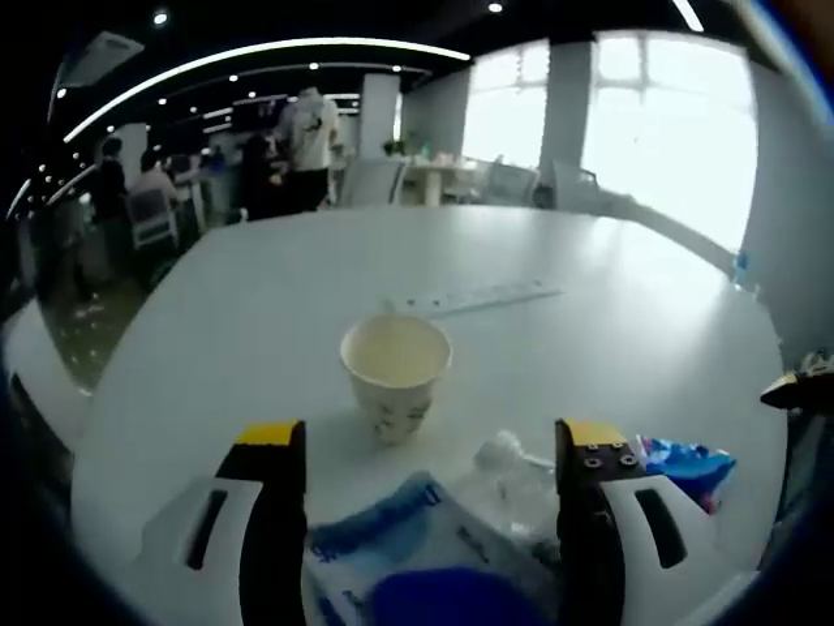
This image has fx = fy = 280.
From where the picture was taken, the white paper cup is about eight inches away.
